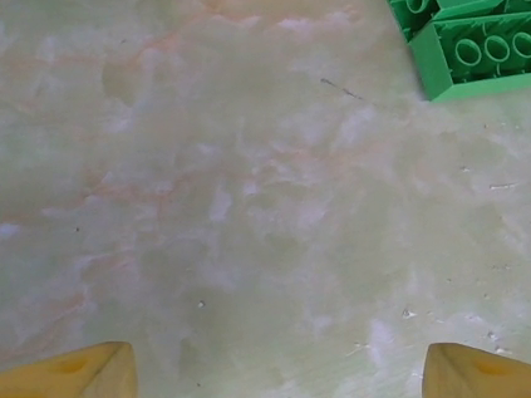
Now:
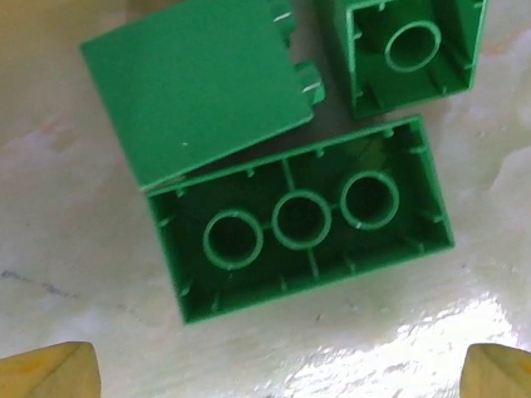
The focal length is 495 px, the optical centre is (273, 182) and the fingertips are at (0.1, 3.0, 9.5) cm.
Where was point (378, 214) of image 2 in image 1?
[528, 52]
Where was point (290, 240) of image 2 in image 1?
[492, 57]
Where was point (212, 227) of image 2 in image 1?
[458, 46]
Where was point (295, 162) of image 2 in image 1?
[489, 24]
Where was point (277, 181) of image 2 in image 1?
[481, 32]
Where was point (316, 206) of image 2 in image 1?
[503, 44]
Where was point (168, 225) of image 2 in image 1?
[441, 39]
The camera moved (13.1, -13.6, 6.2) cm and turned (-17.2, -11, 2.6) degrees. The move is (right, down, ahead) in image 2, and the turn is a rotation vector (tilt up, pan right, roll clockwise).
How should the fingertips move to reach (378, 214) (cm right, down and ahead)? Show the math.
In image 1: (528, 52)
Lens distortion: small
Without the rotation = (528, 52) rotated by (17.2, 11, -2.6) degrees = (707, -180)
Parallax in y = -180 - 214 = -394 px
Pixels from centre = -180 - 182 = -362 px
Depth = (focal length * move down - pixels from centre * move ahead) / parallax = (495 * (-13.6) - (-362) * 6.2) / (-394) = (-6732 - (-2244.4)) / (-394) = -4487.6 / (-394) = 11.4 cm
Right of the camera = (x - centre x) * depth / focal length = (378 - 273) * 11.4 / 495 = 2.4 cm
Down from the camera = (y - centre y) * depth / focal length = (214 - 182) * 11.4 / 495 = 0.7 cm
From the fingertips = (right, down, depth) - fingertips = (2.4, 0.7, 11.4) - (0.1, 3.0, 9.5) = (2.3, -2.3, 1.9) cm
Is that point where the fingertips would close? no
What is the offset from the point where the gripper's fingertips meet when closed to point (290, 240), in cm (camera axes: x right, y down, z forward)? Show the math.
In image 1: (492, 57)
Lens distortion: small
Without the rotation = (492, 57) rotated by (17.2, 11, -2.6) degrees = (653, -165)
Parallax in y = -165 - 240 = -405 px
Pixels from centre = -165 - 182 = -347 px
Depth = (focal length * move down - pixels from centre * move ahead) / parallax = (495 * (-13.6) - (-347) * 6.2) / (-405) = (-6732 - (-2151.4)) / (-405) = -4580.6 / (-405) = 11.3 cm
Right of the camera = (x - centre x) * depth / focal length = (290 - 273) * 11.3 / 495 = 0.4 cm
Down from the camera = (y - centre y) * depth / focal length = (240 - 182) * 11.3 / 495 = 1.3 cm
From the fingertips = (right, down, depth) - fingertips = (0.4, 1.3, 11.3) - (0.1, 3.0, 9.5) = (0.3, -1.7, 1.8) cm
Is that point where the fingertips would close? no
